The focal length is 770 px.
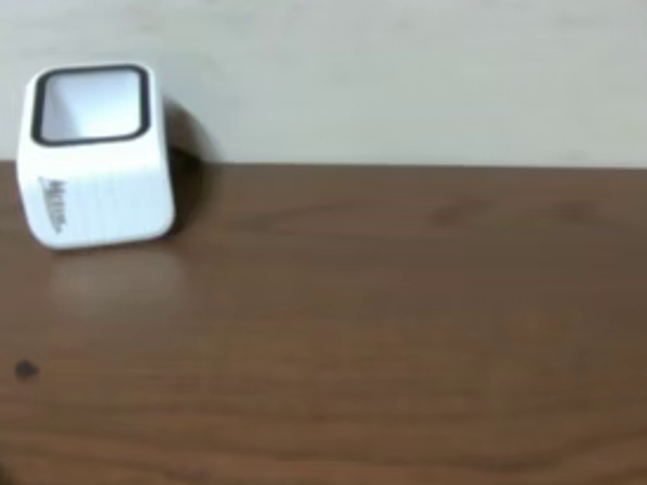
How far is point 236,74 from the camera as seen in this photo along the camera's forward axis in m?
0.600

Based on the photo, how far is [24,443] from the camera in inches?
14.32

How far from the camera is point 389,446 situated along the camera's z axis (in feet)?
1.104

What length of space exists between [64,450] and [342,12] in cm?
35.4

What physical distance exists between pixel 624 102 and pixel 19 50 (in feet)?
1.492

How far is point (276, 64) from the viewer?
59.1cm

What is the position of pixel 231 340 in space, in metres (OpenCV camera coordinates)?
(-0.047, 0.052, 0.419)

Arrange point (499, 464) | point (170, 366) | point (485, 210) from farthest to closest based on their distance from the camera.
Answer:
point (485, 210) → point (170, 366) → point (499, 464)

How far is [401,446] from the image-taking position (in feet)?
1.102

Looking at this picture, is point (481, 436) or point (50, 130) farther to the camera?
point (50, 130)

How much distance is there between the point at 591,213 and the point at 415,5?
194 mm

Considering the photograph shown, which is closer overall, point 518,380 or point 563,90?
point 518,380

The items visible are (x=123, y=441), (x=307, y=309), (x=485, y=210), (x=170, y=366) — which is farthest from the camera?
(x=485, y=210)

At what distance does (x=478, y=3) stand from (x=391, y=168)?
14.2 cm

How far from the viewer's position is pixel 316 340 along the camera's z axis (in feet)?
1.352

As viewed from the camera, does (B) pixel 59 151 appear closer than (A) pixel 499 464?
No

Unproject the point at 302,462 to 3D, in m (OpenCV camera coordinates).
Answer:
(-0.008, 0.095, 0.332)

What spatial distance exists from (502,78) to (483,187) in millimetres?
82

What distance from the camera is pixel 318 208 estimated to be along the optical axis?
21.75 inches

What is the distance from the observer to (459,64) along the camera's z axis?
0.565 meters

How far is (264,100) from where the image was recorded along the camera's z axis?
0.606 m

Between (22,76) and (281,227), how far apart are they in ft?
0.810

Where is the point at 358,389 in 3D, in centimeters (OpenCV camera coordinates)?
(1.8, 7.2, 37.2)
